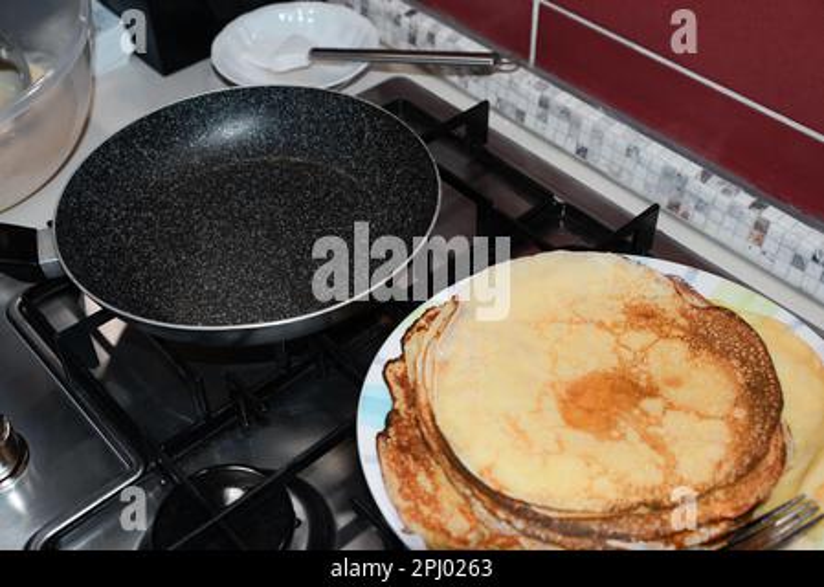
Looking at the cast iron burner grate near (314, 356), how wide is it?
Roughly 255 millimetres.
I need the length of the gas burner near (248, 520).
It measures roughly 98 millimetres.
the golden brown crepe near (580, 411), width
219 millimetres or so.
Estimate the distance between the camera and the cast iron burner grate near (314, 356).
The depth is 870 millimetres.
